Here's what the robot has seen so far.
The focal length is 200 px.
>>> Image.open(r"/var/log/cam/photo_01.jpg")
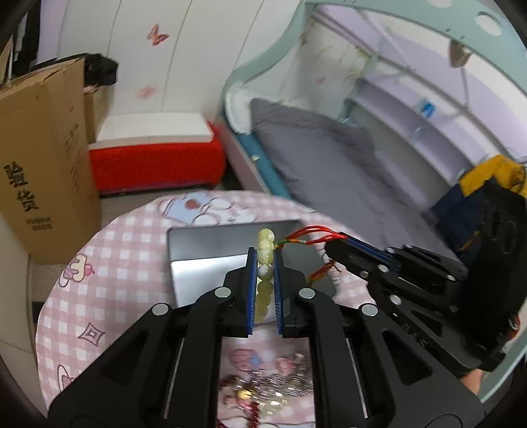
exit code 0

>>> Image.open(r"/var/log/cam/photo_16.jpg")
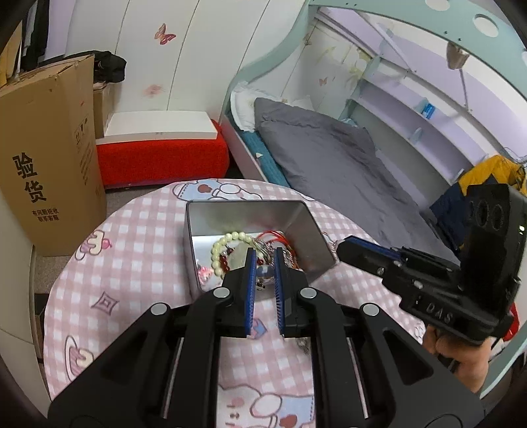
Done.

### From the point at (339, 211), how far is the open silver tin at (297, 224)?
56 centimetres

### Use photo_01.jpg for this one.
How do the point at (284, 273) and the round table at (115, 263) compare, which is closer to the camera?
the point at (284, 273)

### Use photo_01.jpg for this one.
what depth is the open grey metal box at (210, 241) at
19 centimetres

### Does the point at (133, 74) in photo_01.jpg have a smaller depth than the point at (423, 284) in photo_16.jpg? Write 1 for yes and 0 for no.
0

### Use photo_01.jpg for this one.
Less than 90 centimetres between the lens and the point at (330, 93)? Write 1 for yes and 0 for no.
0

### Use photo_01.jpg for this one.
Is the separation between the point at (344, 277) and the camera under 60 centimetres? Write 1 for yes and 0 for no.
1

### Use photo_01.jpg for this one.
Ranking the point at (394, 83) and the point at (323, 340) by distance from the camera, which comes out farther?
the point at (394, 83)

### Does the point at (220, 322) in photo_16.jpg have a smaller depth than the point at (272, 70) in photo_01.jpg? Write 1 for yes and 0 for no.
1

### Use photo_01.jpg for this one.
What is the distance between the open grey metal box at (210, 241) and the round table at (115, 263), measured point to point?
11 centimetres

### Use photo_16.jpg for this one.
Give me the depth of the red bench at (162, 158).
95 centimetres

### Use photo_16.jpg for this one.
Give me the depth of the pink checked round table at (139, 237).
20 centimetres

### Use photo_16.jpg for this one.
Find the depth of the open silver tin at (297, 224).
26 centimetres

